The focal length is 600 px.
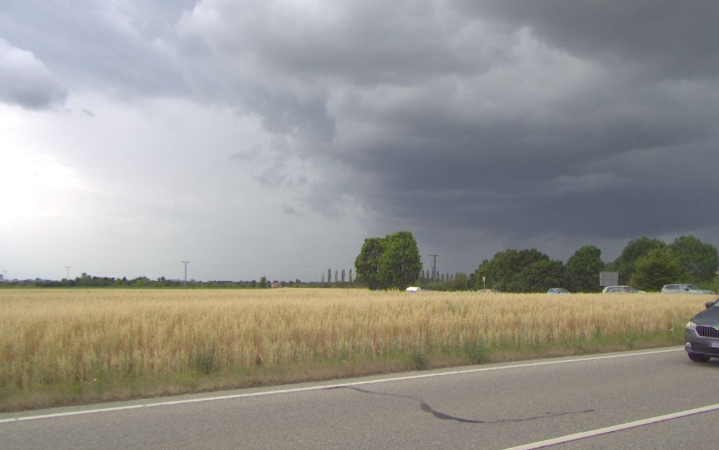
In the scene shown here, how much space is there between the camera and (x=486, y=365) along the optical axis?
985 cm

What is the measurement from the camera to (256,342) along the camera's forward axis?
10.5 metres

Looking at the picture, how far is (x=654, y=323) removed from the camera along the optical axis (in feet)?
55.0

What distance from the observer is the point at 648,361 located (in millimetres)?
10388

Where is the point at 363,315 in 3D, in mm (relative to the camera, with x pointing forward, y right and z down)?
(12143, 79, 1782)

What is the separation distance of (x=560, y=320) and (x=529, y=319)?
1.23 meters

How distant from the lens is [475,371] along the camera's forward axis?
9.10 metres

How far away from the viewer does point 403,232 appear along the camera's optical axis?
7475 cm

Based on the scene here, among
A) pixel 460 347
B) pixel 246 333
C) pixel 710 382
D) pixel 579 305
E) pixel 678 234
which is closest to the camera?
pixel 710 382

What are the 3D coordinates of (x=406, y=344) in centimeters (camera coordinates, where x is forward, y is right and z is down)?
(1092, 87, 211)

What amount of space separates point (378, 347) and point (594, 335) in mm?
5630

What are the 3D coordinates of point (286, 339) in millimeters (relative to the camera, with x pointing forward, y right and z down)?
(10252, -1274, 1906)

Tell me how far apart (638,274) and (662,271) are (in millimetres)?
2729

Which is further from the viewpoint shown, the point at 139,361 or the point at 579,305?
the point at 579,305

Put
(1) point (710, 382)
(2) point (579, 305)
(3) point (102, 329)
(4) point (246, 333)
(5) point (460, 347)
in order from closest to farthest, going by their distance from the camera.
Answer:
(1) point (710, 382)
(3) point (102, 329)
(4) point (246, 333)
(5) point (460, 347)
(2) point (579, 305)

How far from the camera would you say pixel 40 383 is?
753 cm

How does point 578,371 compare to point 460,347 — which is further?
point 460,347

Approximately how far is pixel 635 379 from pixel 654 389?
2.25 ft

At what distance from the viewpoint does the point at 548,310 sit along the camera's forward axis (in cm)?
1498

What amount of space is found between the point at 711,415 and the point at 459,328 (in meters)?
5.90

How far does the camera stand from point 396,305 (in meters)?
13.1

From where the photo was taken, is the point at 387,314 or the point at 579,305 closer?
the point at 387,314

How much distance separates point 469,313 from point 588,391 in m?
6.04
